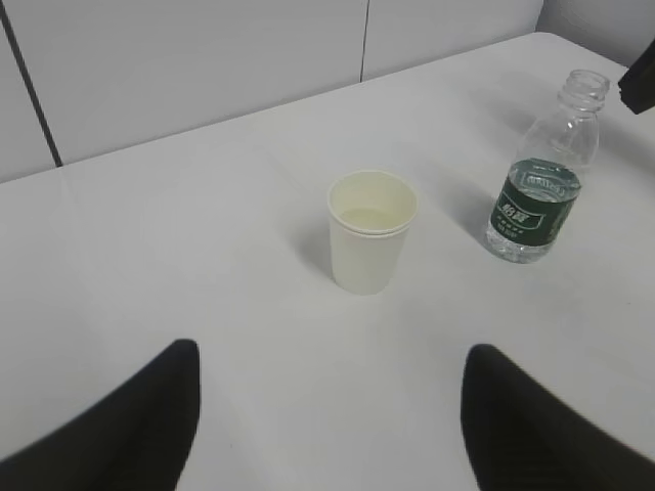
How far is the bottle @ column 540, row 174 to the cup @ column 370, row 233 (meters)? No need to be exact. roughly 0.16 meters
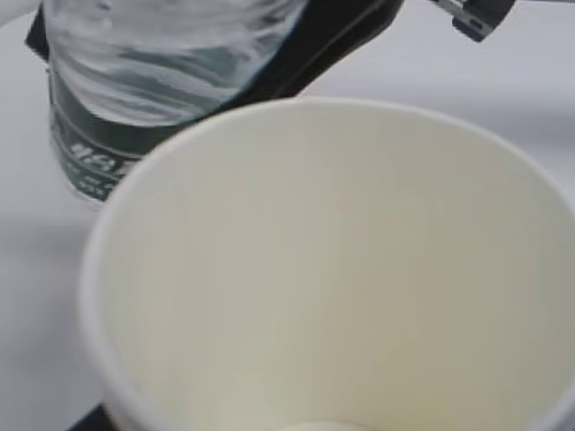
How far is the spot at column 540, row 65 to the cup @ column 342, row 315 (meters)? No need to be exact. roughly 0.40 meters
